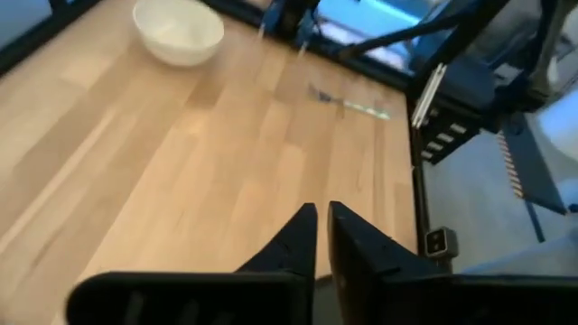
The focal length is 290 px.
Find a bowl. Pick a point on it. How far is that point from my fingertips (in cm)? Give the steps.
Where the fingertips would meet: pixel (318, 216), depth ≈ 11.0 cm
Bowl: pixel (178, 30), depth ≈ 57.5 cm
Ahead = object depth − fingertip depth = 57.5 − 11.0 = 46.5 cm
Right of the fingertips ≈ -23.4 cm
Down from the fingertips ≈ -28.7 cm
Straight-line distance = √(ahead² + right² + down²) = √(46.5² + (-23.4)² + (-28.7)²) = 59.4 cm
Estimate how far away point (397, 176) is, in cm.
60.4
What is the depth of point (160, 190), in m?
0.420
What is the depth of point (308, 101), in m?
0.632
